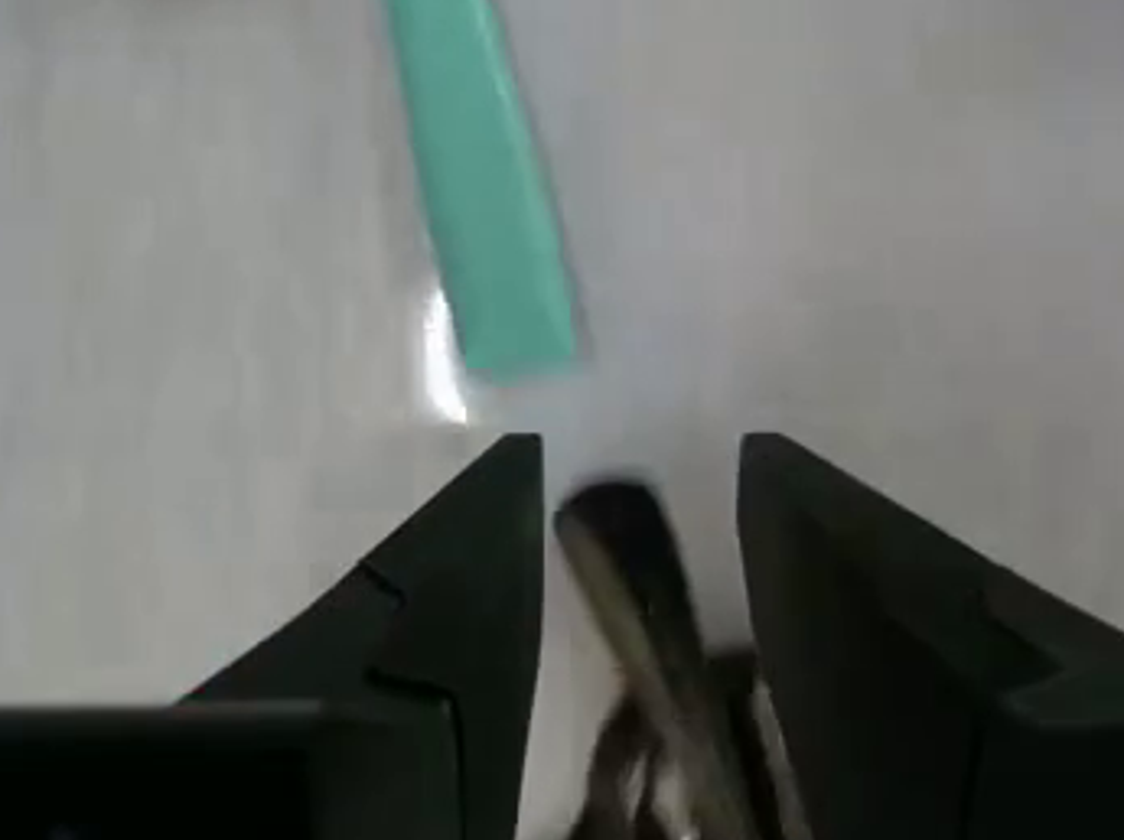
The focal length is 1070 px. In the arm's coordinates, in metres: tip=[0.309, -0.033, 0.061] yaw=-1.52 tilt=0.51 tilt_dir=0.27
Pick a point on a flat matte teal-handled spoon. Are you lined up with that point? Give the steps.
Flat matte teal-handled spoon: at (425, 24)
Going straight down, the gripper lands at: (681, 485)
Error right in the picture ≈ -0.040 m
Error up in the picture ≈ 0.074 m
Picture right, in the arm's axes = (cos(yaw), sin(yaw)) = (cos(-1.52), sin(-1.52)) = (0.051, -0.999)
Picture up, in the arm's axes = (-sin(yaw), cos(yaw)) = (0.999, 0.051)
Move = error right × picture right + error up × picture up = -0.040 × (0.051, -0.999) + 0.074 × (0.999, 0.051) = (0.072, 0.044) m
Target = tip + move = (0.309, -0.033) + (0.072, 0.044) = (0.381, 0.011) m
Length of the move = √(0.072² + 0.044²) = 0.084 m
Lined up (within 0.02 m)? 0.084 ≥ 0.02, so no
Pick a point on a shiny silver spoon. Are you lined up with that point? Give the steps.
Shiny silver spoon: at (649, 659)
Going straight down, the gripper lands at: (681, 485)
Error right in the picture ≈ -0.004 m
Error up in the picture ≈ -0.026 m
Picture right, in the arm's axes = (cos(yaw), sin(yaw)) = (cos(-1.52), sin(-1.52)) = (0.051, -0.999)
Picture up, in the arm's axes = (-sin(yaw), cos(yaw)) = (0.999, 0.051)
Move = error right × picture right + error up × picture up = -0.004 × (0.051, -0.999) + (-0.026) × (0.999, 0.051) = (-0.026, 0.003) m
Target = tip + move = (0.309, -0.033) + (-0.026, 0.003) = (0.283, -0.030) m
Length of the move = √((-0.026)² + 0.003²) = 0.026 m
Lined up (within 0.02 m)? 0.026 ≥ 0.02, so no
